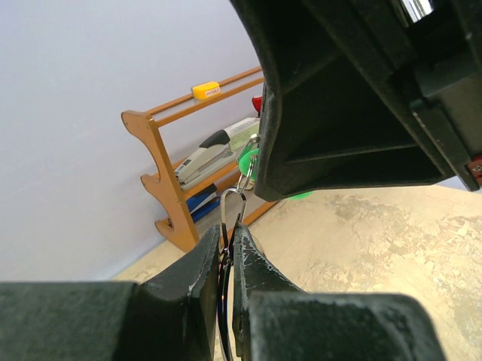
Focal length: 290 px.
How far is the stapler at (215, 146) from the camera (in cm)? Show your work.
Actual span ~ 6.6 cm
Edge pixels: (209, 136), (227, 164)
Span in pixels = sqrt((227 - 209)**2 + (164 - 136)**2) = 33 px
Distance from the camera = focal length * actual span / span in pixels = 290 * 6.6 / 33 = 58.0 cm
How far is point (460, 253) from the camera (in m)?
0.456
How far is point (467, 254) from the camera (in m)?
0.453
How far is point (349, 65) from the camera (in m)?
0.074
